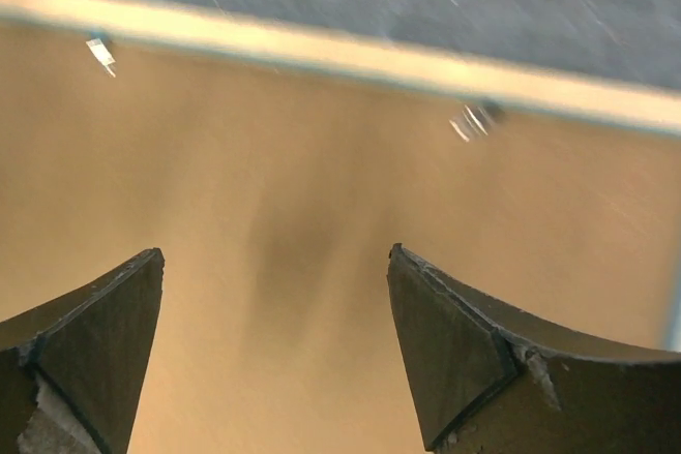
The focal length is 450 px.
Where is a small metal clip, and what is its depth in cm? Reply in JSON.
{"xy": [96, 46], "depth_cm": 22.7}
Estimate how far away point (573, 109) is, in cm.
21.9
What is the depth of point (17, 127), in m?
0.233
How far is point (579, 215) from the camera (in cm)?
22.1
